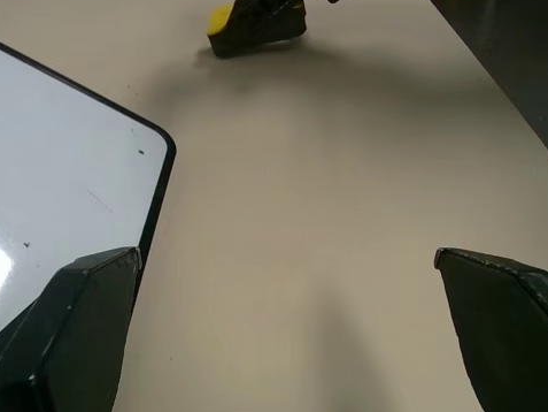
In camera coordinates, pixel (129, 92) has a depth of 30 centimeters.
Checking pixel (259, 36) against pixel (521, 312), the one with less depth is pixel (521, 312).
The camera sees pixel (55, 280) at a depth of 7 centimeters.
From pixel (129, 92) to pixel (259, 36) it is 10 centimeters.
Between pixel (36, 264) and pixel (225, 116), the one that lies farther from the camera is pixel (225, 116).
Pixel (486, 119) appears at a camera distance of 26 centimeters.
The distance from pixel (486, 119) to pixel (521, 312) is 21 centimeters.
